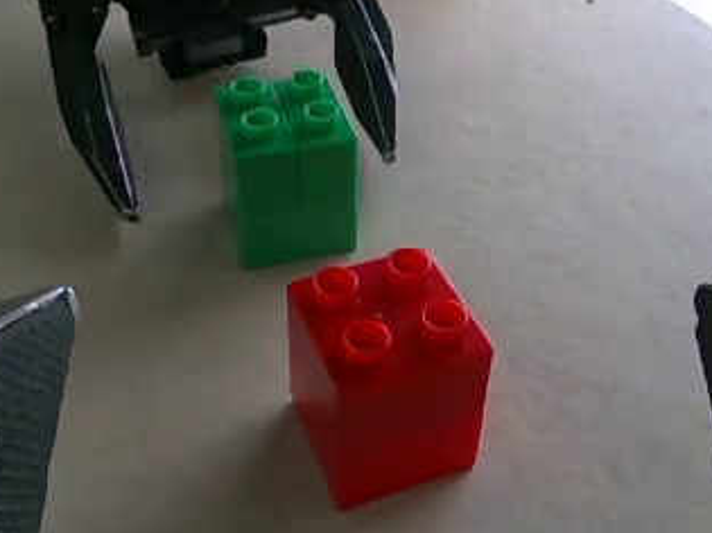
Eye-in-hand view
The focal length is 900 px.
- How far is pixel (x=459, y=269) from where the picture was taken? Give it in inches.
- 9.3 inches
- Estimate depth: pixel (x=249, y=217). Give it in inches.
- 8.9 inches
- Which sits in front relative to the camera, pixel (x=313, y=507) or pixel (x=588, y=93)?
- pixel (x=313, y=507)
